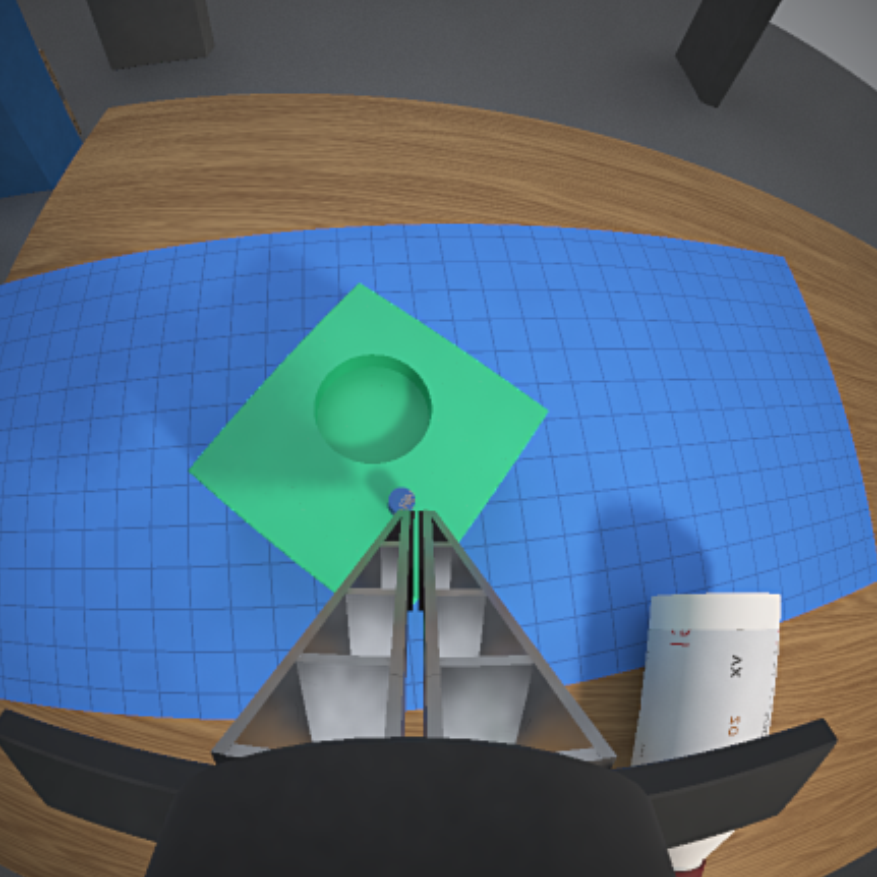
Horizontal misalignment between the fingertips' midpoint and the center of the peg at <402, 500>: 1.3 centimetres
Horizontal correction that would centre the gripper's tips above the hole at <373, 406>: 5.0 centimetres
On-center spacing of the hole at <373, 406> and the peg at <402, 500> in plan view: 3.7 centimetres
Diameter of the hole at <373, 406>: 4.2 centimetres
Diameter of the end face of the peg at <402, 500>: 0.9 centimetres
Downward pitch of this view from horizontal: 70 deg
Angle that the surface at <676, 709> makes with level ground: 62 deg
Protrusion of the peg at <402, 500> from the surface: 0.9 centimetres
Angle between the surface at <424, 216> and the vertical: 89 deg
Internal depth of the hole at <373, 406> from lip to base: 1.0 centimetres
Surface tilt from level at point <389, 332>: 0 deg
